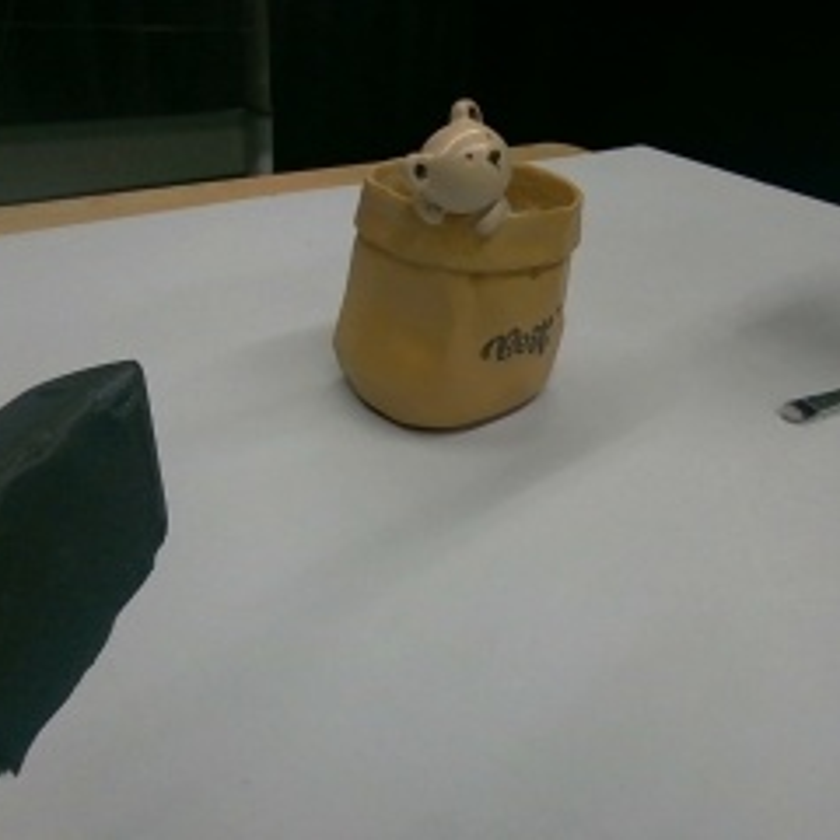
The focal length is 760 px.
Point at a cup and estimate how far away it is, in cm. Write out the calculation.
Pixel: (460, 299)
Opposite edges: (430, 428), (485, 128)
Apparent span = √((485 − 430)² + (428 − 128)²) = 305 px
Real span ≈ 9.9 cm
Depth = focal length × real span / apparent span = 760 × 9.9 / 305 = 24.7 cm
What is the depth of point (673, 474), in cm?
26.6
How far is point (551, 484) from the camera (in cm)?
25.2
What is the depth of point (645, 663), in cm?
19.3
